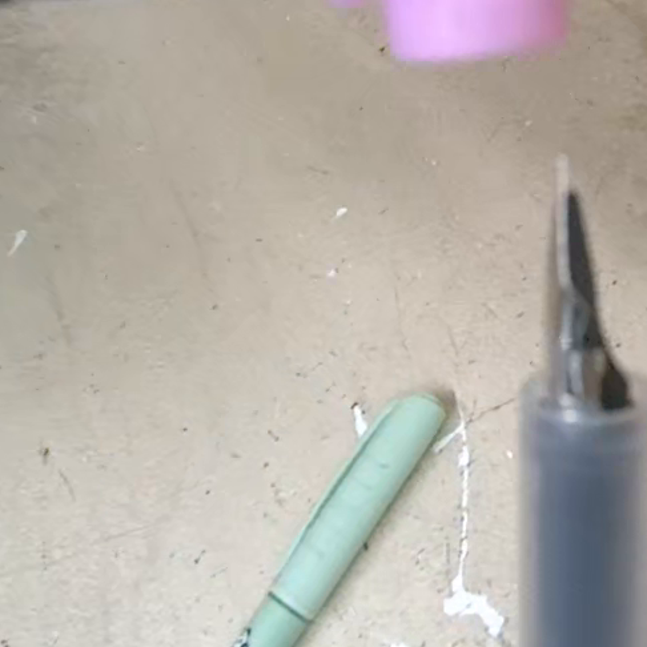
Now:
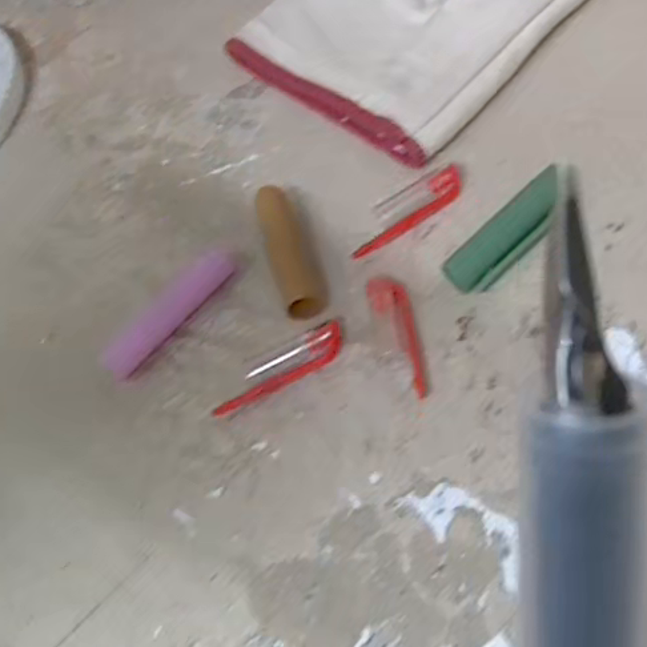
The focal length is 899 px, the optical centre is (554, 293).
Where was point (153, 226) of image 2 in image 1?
out of view
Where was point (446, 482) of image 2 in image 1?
out of view
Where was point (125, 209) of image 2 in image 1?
out of view
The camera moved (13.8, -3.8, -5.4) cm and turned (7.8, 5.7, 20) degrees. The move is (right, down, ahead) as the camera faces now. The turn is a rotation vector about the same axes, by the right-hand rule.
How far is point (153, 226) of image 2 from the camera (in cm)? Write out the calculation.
Same point in image 1: out of view, so can't triangulate
Depth ≈ 37.6 cm
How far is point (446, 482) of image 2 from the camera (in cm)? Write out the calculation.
Same point in image 1: out of view, so can't triangulate
Depth ≈ 29.1 cm
